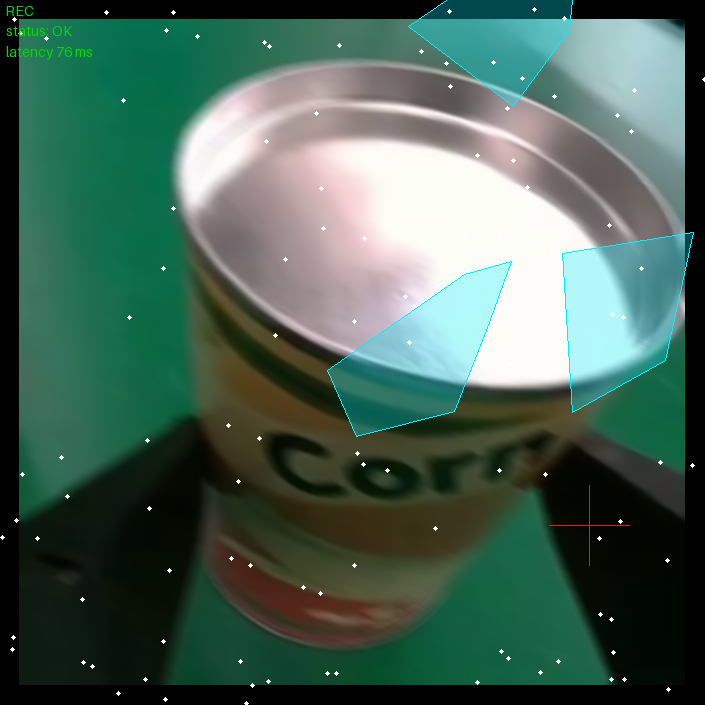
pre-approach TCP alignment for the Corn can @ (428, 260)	0.00 metres to the right and 0.04 metres up
